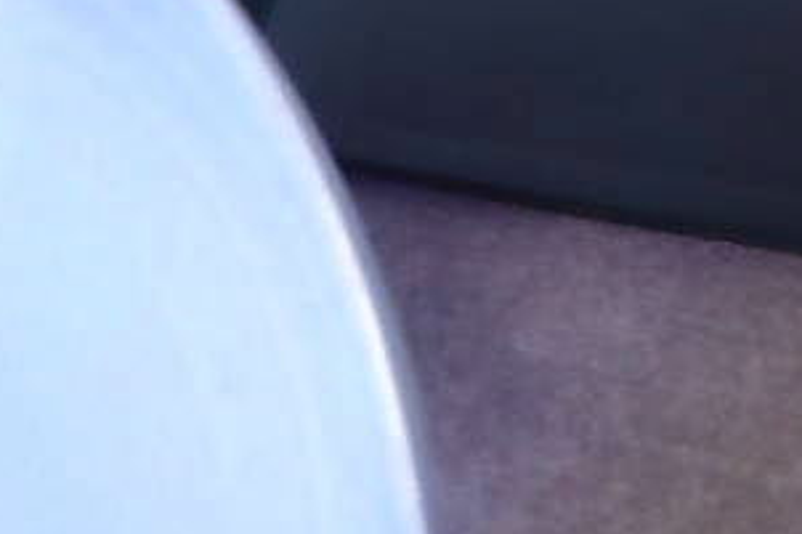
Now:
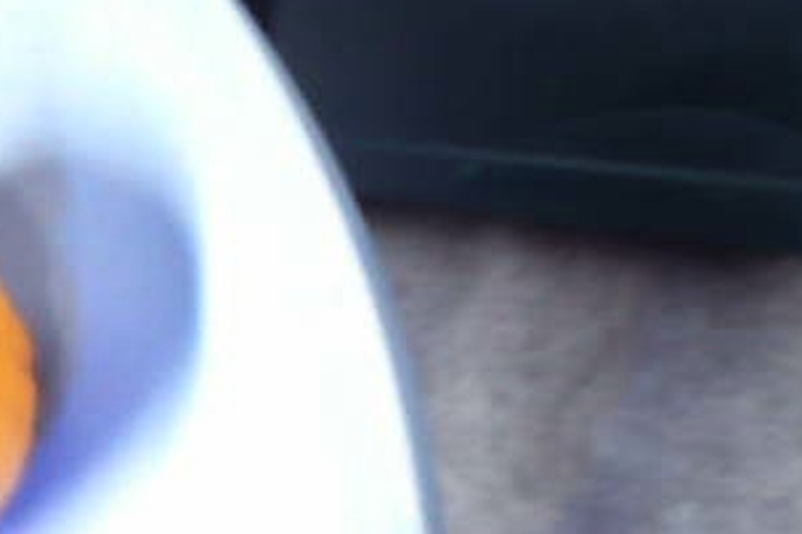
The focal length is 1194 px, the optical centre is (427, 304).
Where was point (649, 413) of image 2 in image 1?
[555, 325]
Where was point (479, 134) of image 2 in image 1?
[455, 133]
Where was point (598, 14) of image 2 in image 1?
[554, 67]
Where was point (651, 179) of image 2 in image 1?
[579, 171]
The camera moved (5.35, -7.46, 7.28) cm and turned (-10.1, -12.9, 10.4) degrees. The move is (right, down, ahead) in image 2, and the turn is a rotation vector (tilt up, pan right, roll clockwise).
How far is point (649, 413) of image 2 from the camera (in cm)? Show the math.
Match in image 1: (555, 325)
Lens distortion: small
Corrected for the turn = (555, 325) rotated by (10.1, 12.9, -10.4) degrees = (824, 58)
Disparity in y = 58 − 413 = -355 px
Pixels from centre = 58 − 304 = -246 px
Depth = (focal length × move down − pixels from centre × move ahead) ÷ disparity = (1194 × (-7.46) − (-246) × 7.28) ÷ (-355) = (-8907.24 − (-1790.88)) ÷ (-355) = -7116.36 ÷ (-355) = 20.0 cm
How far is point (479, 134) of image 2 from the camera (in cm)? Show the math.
Match in image 1: (455, 133)
Lens distortion: small
Corrected for the turn = (455, 133) rotated by (10.1, 12.9, -10.4) degrees = (682, -126)
Disparity in y = -126 − 134 = -260 px
Pixels from centre = -126 − 304 = -430 px
Depth = (focal length × move down − pixels from centre × move ahead) ÷ disparity = (1194 × (-7.46) − (-430) × 7.28) ÷ (-260) = (-8907.24 − (-3130.4)) ÷ (-260) = -5776.84 ÷ (-260) = 22.2 cm
